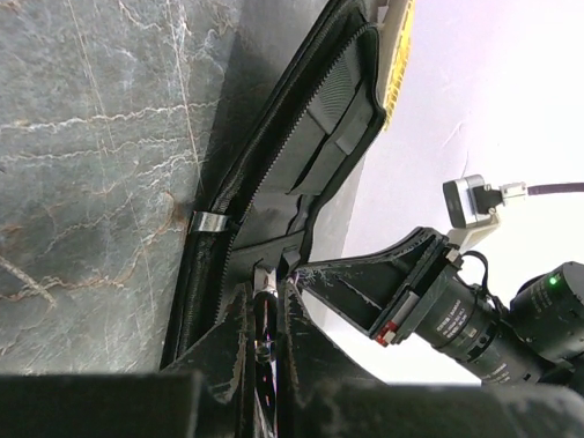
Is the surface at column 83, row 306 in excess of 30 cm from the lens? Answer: No
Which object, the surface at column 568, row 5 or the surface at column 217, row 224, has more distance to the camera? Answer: surface at column 568, row 5
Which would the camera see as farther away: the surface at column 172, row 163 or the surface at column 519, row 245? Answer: surface at column 519, row 245
